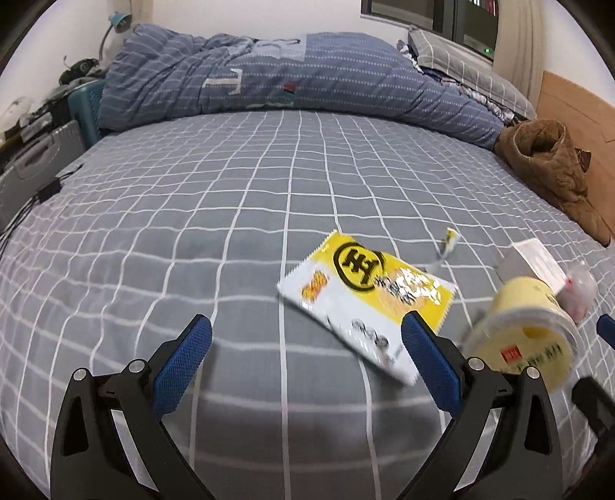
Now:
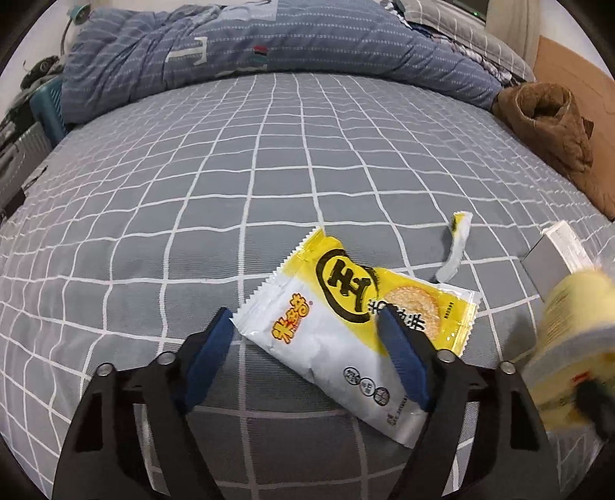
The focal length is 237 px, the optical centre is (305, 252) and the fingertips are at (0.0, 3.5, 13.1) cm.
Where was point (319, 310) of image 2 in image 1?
[334, 282]
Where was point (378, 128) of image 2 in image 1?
[387, 168]
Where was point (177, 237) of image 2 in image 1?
[234, 233]
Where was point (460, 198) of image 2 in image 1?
[447, 223]
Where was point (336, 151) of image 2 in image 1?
[352, 185]
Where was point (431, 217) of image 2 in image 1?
[422, 235]
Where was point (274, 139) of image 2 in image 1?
[304, 171]
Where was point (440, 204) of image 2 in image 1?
[429, 227]
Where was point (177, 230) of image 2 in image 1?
[234, 228]
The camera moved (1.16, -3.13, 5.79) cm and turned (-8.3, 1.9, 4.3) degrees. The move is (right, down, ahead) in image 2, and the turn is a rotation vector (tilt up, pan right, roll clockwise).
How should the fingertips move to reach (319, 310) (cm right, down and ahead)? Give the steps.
Same point in image 1: (334, 282)
Lens distortion: small
Corrected for the turn = (334, 282) rotated by (8.3, -1.9, -4.3) degrees = (327, 246)
Disparity in y = 246 − 310 = -64 px
Pixels from centre = 246 − 252 = -6 px
Depth = (focal length × move down − pixels from centre × move ahead) / disparity = (237 × (-3.13) − (-6) × 5.79) / (-64) = (-741.81 − (-34.74)) / (-64) = -707.07 / (-64) = 11.0 cm
Right of the camera = (x − centre x) × depth / focal length = (319 − 305) × 11.0 / 237 = 0.6 cm
Down from the camera = (y − centre y) × depth / focal length = (310 − 252) × 11.0 / 237 = 2.7 cm
Offset = (right, down, depth) − fingertips = (0.6, 2.7, 11.0) − (0.0, 3.5, 13.1) = (0.6, -0.8, -2.1) cm
Is that point where the fingertips would close? maybe
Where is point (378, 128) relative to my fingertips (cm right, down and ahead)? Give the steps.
Same point in image 1: (387, 168)
Lens distortion: too large to triangulate
Depth by eye ≈ 27.2 cm
Right of the camera ≈ 9.7 cm
Down from the camera ≈ -16.4 cm
Offset = (right, down, depth) − fingertips = (9.7, -16.4, 27.2) − (0.0, 3.5, 13.1) = (9.7, -19.9, 14.1) cm
Is that point where the fingertips would close? no
